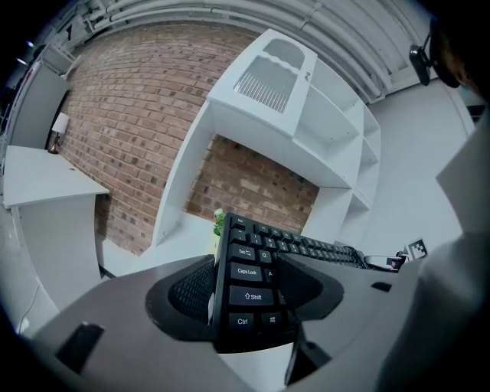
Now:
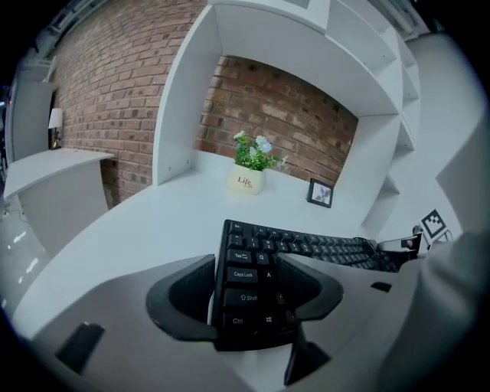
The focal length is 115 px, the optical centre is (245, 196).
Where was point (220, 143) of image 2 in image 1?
[204, 206]
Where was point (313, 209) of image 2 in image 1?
hidden
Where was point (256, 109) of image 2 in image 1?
[236, 182]
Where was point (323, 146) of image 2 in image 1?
[288, 211]
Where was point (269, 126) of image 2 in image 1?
[244, 196]
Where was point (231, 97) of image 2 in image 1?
[217, 170]
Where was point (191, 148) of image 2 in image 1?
[182, 210]
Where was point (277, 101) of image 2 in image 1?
[253, 177]
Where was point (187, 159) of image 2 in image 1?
[177, 220]
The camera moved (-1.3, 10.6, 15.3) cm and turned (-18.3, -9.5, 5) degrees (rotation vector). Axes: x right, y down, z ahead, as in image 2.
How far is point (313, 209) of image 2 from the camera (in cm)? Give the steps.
In image 1: hidden, so can't triangulate
Estimated depth ≈ 41.7 cm
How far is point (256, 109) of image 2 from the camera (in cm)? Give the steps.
In image 1: (236, 182)
Lens distortion: too large to triangulate
Estimated depth ≈ 43.2 cm
